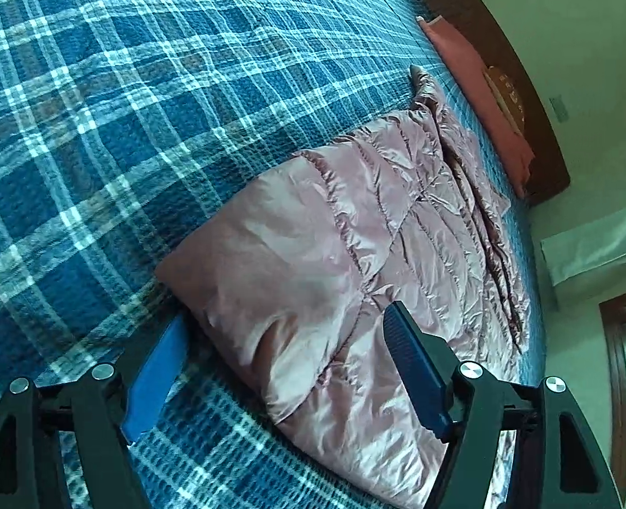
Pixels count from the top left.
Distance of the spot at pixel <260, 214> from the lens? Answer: Approximately 130 mm.
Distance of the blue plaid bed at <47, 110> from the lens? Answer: Approximately 99 mm.
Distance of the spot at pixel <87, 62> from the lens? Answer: Approximately 115 mm.
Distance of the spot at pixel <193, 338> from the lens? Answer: Approximately 132 mm.
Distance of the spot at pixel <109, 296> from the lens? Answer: Approximately 112 mm.
